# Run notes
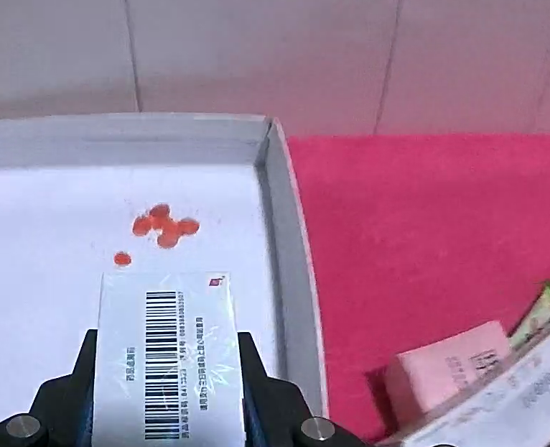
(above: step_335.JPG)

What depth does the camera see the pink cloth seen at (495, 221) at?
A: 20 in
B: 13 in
B
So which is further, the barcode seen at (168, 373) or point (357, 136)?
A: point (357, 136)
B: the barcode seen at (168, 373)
A
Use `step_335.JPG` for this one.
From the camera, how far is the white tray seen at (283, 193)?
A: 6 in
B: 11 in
B
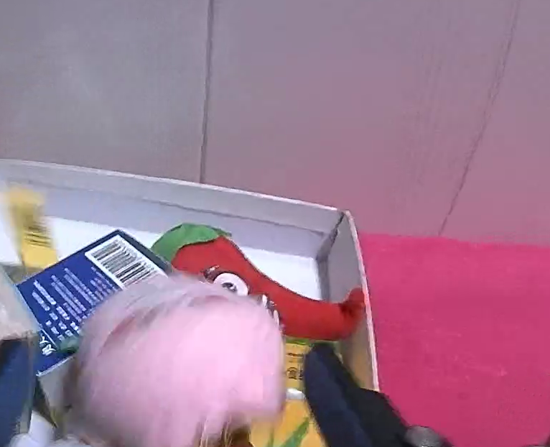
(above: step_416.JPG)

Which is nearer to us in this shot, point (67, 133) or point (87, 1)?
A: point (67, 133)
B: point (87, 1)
B
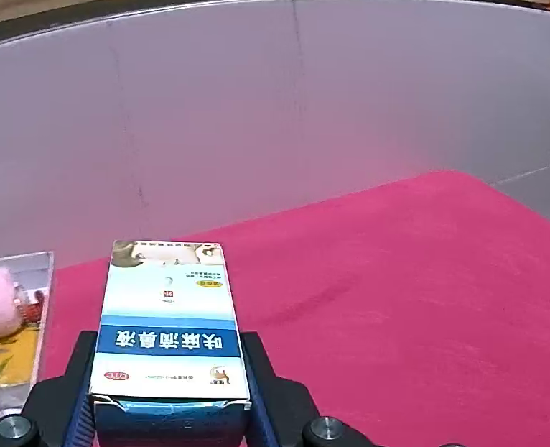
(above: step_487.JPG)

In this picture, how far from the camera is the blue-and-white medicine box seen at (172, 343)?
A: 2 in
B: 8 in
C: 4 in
C
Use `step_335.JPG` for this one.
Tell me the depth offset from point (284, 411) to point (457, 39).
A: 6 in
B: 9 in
B
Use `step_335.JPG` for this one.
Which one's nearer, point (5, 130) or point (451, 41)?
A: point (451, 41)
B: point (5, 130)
B
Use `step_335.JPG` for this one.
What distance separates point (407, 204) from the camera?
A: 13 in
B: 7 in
A
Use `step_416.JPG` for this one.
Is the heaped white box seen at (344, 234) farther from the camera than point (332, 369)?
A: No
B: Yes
B
